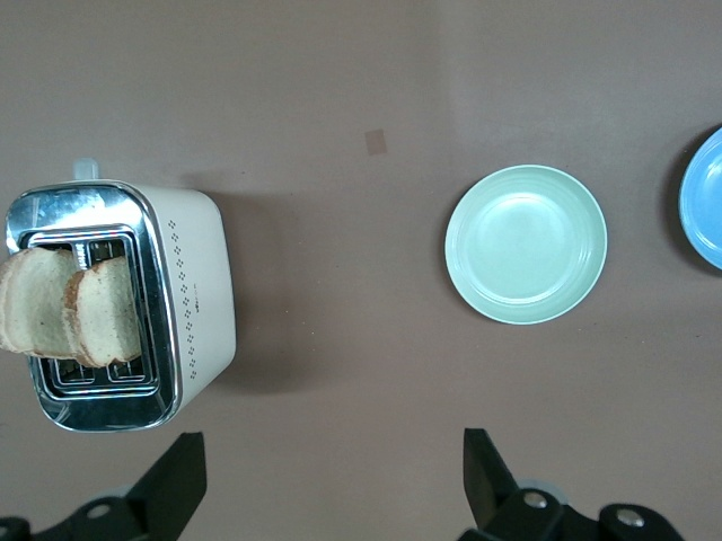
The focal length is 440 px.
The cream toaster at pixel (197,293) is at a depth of 48 centimetres.
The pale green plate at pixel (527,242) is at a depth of 56 centimetres.
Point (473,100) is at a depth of 54 centimetres.
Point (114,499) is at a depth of 11 centimetres.
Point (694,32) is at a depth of 52 centimetres.
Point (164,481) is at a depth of 12 centimetres.
